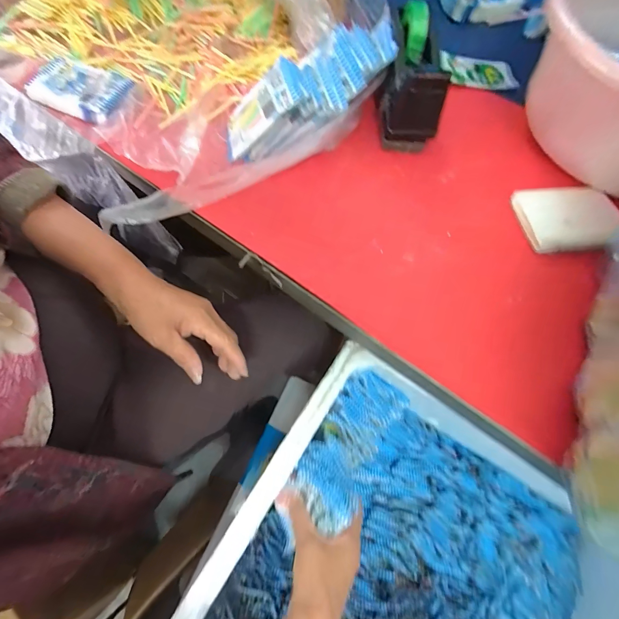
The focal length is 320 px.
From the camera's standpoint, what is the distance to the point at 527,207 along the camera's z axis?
33.8cm

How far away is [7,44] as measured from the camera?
42.8cm

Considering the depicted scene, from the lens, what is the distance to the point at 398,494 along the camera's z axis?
44.5 cm

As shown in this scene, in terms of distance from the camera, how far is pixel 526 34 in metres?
0.494

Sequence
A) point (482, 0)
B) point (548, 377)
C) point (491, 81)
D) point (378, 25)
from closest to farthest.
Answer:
point (548, 377), point (378, 25), point (491, 81), point (482, 0)

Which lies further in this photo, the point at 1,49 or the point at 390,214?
the point at 1,49

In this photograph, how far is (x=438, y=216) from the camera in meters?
0.333

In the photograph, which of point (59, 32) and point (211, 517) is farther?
point (211, 517)

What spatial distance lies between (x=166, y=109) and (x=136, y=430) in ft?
1.276

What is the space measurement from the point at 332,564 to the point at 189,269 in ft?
1.220

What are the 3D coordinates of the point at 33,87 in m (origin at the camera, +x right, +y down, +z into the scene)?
(-0.331, -0.267, 0.379)

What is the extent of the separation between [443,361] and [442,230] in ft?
0.443

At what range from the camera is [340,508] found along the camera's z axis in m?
0.337

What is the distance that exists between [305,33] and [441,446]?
0.597 metres

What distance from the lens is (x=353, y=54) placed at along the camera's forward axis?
0.344 metres

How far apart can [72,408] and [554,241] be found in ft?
1.648

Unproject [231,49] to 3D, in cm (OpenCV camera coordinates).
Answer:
(-10.8, -36.0, 43.7)

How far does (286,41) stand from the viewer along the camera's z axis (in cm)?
44.3

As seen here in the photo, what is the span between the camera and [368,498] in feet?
1.483

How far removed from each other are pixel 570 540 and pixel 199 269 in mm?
603

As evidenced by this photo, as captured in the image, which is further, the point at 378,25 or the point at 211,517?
the point at 211,517

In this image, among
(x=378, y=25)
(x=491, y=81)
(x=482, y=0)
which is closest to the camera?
(x=378, y=25)

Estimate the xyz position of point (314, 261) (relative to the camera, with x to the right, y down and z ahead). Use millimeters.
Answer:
(6, -49, 325)
